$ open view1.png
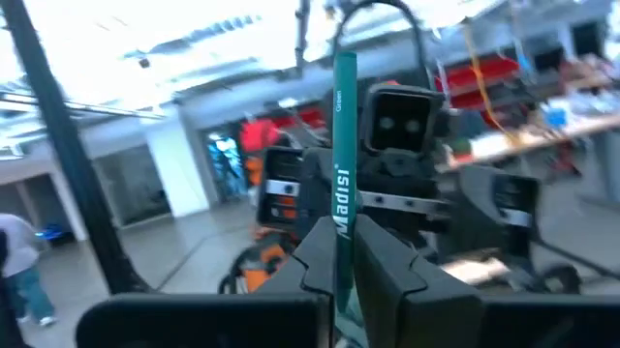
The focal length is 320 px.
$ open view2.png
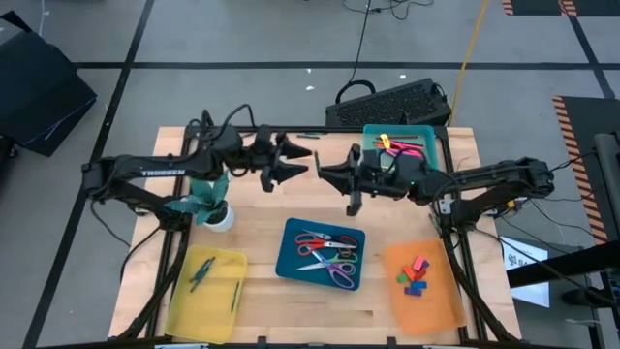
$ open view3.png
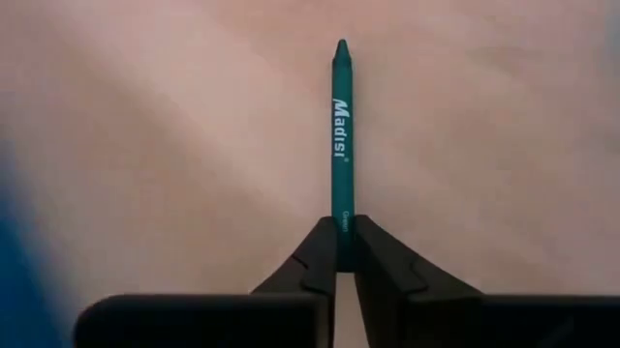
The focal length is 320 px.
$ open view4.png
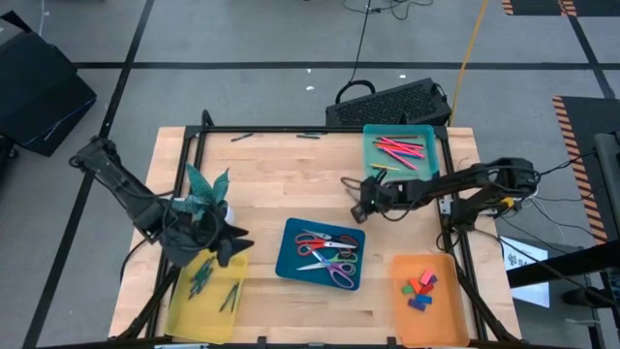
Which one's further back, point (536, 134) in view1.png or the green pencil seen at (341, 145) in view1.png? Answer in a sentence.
Point (536, 134) in view1.png lies farther out.
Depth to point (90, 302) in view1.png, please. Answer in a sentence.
It's roughly 10.9 ft from the lens.
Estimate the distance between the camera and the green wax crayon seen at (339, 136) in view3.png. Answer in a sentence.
It's roughly 0.4 ft from the lens.
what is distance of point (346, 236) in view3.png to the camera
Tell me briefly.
Depth: 0.3 ft.
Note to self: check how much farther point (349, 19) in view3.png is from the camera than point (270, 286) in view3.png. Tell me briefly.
Something like 0.2 ft.
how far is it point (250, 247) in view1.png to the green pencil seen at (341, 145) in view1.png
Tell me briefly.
About 7.8 ft, straight-line.
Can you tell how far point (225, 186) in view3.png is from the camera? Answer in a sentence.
It's about 0.4 ft away.
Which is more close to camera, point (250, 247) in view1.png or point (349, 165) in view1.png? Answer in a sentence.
Point (349, 165) in view1.png is closest.
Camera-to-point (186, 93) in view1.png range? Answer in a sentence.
I'd estimate 15.4 ft.
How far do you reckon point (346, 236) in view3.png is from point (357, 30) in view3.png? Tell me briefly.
About 0.3 ft, straight-line.
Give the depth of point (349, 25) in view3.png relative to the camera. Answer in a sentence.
It's roughly 0.4 ft from the lens.
